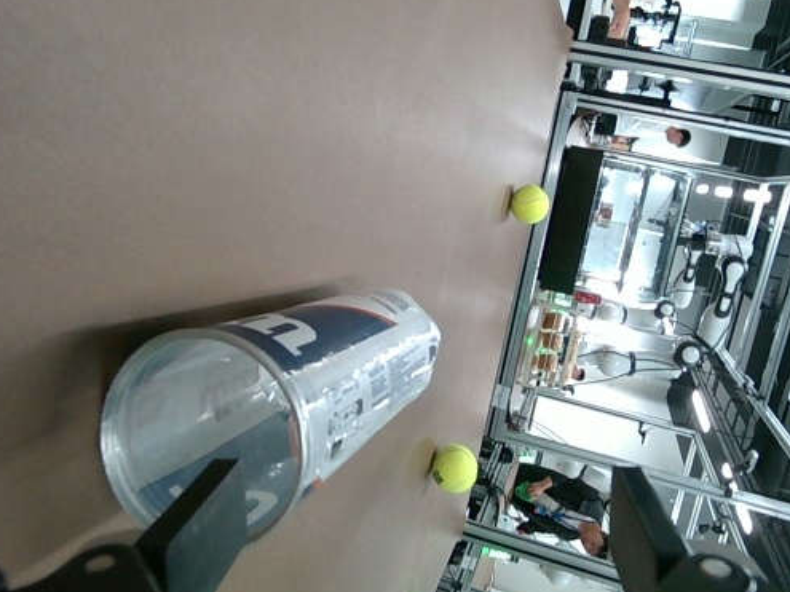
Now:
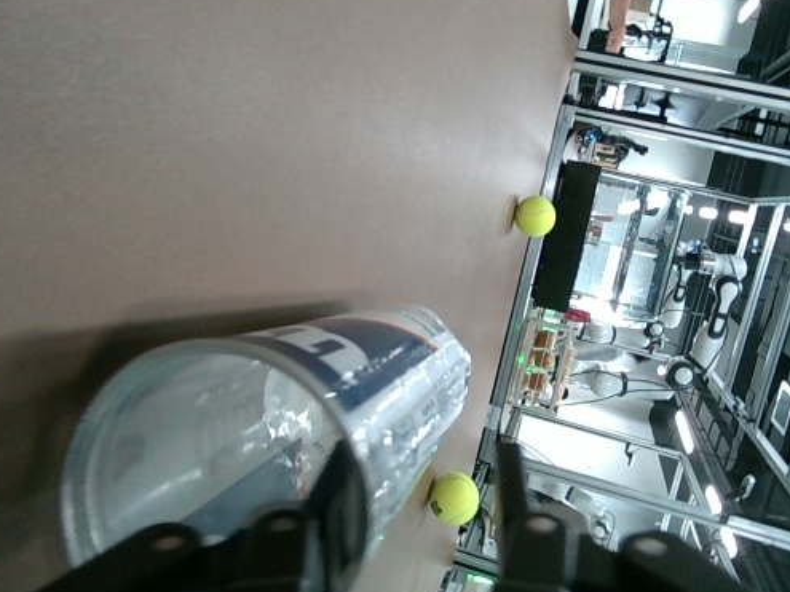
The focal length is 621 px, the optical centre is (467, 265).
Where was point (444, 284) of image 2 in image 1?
[434, 271]
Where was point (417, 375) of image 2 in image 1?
[375, 346]
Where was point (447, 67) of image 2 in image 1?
[423, 80]
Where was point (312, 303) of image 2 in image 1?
[301, 291]
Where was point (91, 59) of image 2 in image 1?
[121, 126]
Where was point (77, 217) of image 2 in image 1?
[114, 235]
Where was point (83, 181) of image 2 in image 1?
[118, 209]
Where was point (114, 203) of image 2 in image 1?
[139, 223]
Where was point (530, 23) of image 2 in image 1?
[515, 24]
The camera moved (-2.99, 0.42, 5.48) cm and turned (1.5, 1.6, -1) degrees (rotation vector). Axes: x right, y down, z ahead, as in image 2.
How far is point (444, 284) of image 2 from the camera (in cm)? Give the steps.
In image 1: (434, 271)
Lens distortion: small
Corrected for the turn = (434, 271) rotated by (-1.5, -1.6, 1) degrees = (416, 287)
Disparity in x = 416 − 444 = -28 px
Pixels from centre = 416 − 467 = -51 px
Depth = (focal length × move right − pixels from centre × move ahead) ÷ disparity = (621 × (-2.99) − (-51) × 5.48) ÷ (-28) = (-1856.79 − (-279.48)) ÷ (-28) = -1577.31 ÷ (-28) = 56.3 cm
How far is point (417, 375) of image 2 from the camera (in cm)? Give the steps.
In image 1: (375, 346)
Lens distortion: small
Corrected for the turn = (375, 346) rotated by (-1.5, -1.6, 1) degrees = (355, 361)
Disparity in x = 355 − 417 = -62 px
Pixels from centre = 355 − 467 = -112 px
Depth = (focal length × move right − pixels from centre × move ahead) ÷ disparity = (621 × (-2.99) − (-112) × 5.48) ÷ (-62) = (-1856.79 − (-613.76)) ÷ (-62) = -1243.03 ÷ (-62) = 20.0 cm
